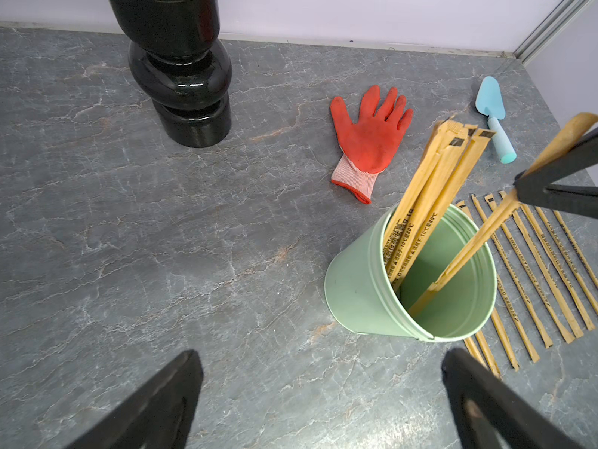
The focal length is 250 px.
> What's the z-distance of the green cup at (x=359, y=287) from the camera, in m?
About 0.215 m.
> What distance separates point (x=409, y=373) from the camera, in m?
Approximately 0.307 m.
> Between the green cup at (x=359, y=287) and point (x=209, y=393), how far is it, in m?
I get 0.190 m.
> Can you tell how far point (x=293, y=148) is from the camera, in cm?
It's roughly 38.6 cm from the lens.
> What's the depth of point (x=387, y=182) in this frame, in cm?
Approximately 39.7 cm.
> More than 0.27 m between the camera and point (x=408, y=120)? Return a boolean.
true
